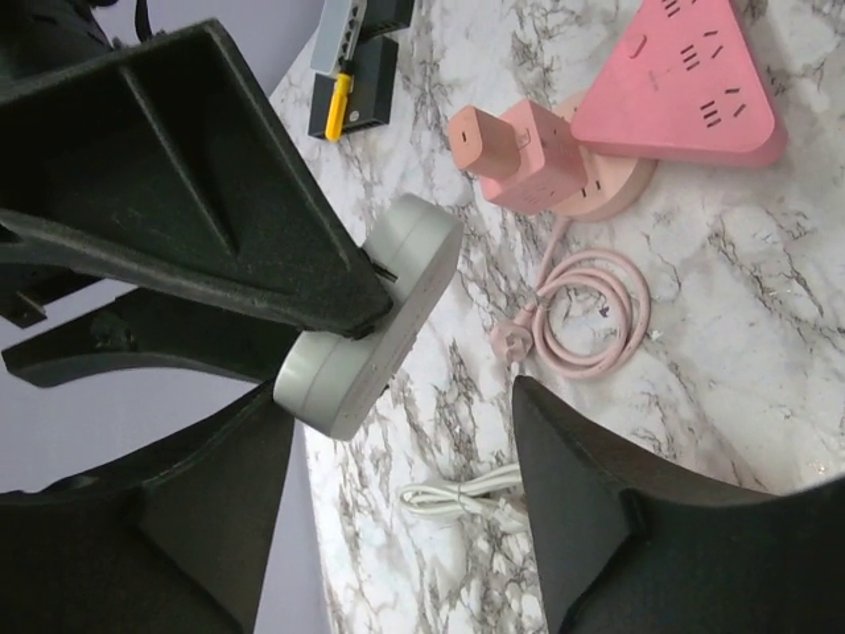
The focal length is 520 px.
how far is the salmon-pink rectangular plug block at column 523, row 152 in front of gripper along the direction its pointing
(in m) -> roughly 0.254m
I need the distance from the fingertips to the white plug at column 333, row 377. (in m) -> roughly 0.039m
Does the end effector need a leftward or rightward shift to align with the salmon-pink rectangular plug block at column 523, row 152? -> right
